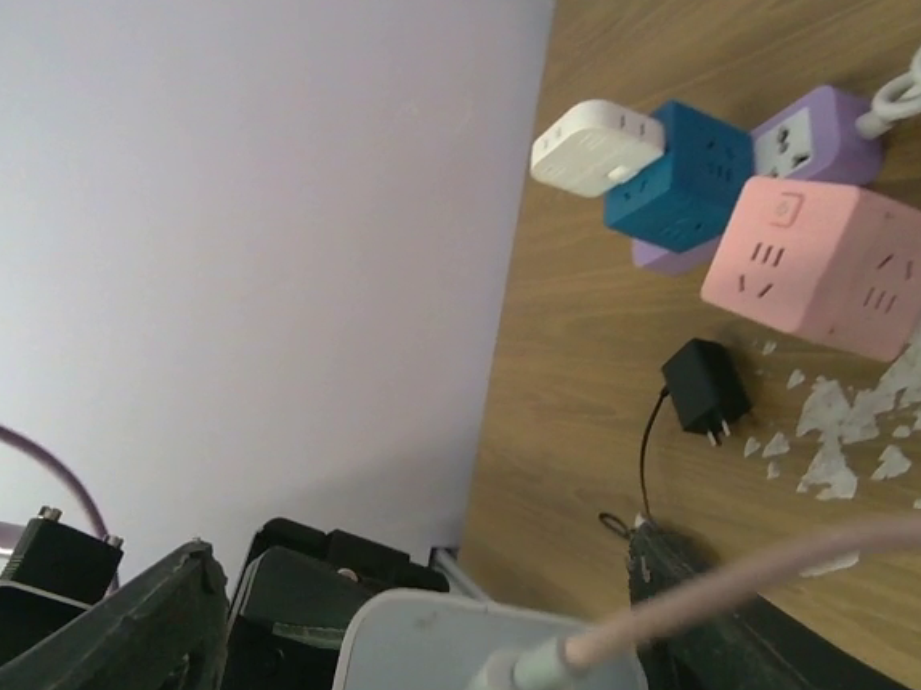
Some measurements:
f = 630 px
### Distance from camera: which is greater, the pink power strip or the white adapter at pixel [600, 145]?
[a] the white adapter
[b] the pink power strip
[a] the white adapter

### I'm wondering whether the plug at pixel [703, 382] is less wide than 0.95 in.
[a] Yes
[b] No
[b] No

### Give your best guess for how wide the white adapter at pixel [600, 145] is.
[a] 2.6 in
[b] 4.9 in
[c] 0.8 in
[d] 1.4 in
[a] 2.6 in

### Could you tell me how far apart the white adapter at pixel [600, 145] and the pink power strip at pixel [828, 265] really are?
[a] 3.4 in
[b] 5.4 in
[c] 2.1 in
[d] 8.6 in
[b] 5.4 in

